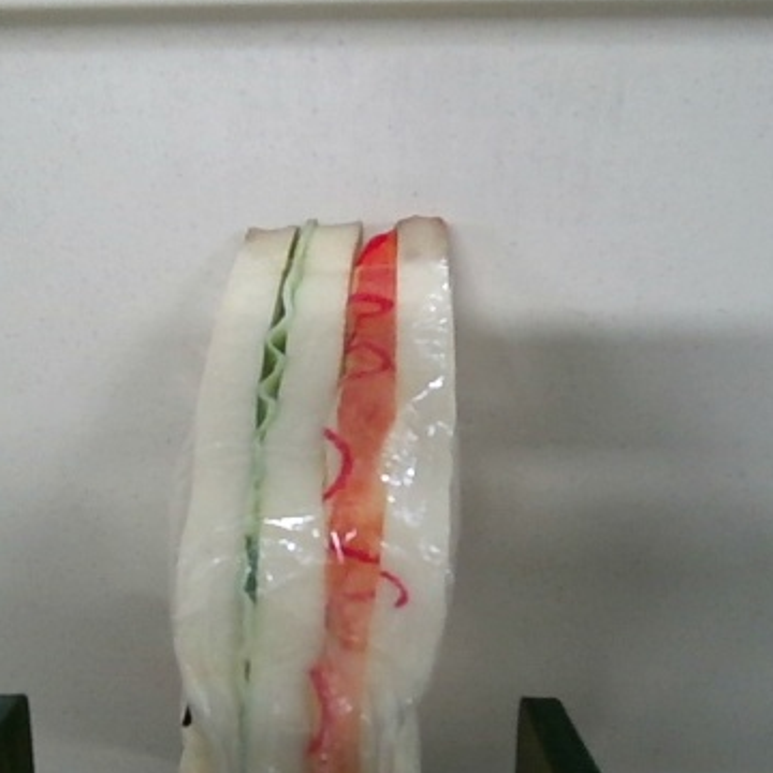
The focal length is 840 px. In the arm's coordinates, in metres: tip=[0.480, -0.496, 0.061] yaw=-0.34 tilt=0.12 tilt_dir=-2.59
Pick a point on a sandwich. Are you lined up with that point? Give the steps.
Sandwich: pixel (321, 606)
Spot straight below the gripper: (281, 709)
Error right in the image ≈ 0.010 m
Error up in the image ≈ 0.034 m
Image right, in the arm's axes = (cos(yaw), sin(yaw)) = (cos(-0.34), sin(-0.34)) = (0.943, -0.333)
Image up, in the arm's axes = (-sin(yaw), cos(yaw)) = (0.333, 0.943)
Move = error right * image right + error up * image up = 0.010 * (0.943, -0.333) + 0.034 * (0.333, 0.943) = (0.021, 0.029) m
Target = tip + move = (0.480, -0.496) + (0.021, 0.029) = (0.501, -0.467) m
Distance to move = sqrt(0.021^2 + 0.029^2) = 0.036 m
Lined up (within 0.02 m)? 0.036 >= 0.02, so no
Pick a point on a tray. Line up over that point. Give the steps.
Tray: pixel (767, 344)
Spot straight below the gripper: (281, 709)
Error right in the image ≈ 0.109 m
Error up in the image ≈ 0.064 m
Image right, in the arm's axes = (cos(yaw), sin(yaw)) = (cos(-0.34), sin(-0.34)) = (0.943, -0.333)
Image up, in the arm's axes = (-sin(yaw), cos(yaw)) = (0.333, 0.943)
Move = error right * image right + error up * image up = 0.109 * (0.943, -0.333) + 0.064 * (0.333, 0.943) = (0.124, 0.024) m
Target = tip + move = (0.480, -0.496) + (0.124, 0.024) = (0.604, -0.472) m
Distance to move = sqrt(0.124^2 + 0.024^2) = 0.126 m
Already lined up (within 0.02 m)? 0.126 >= 0.02, so no
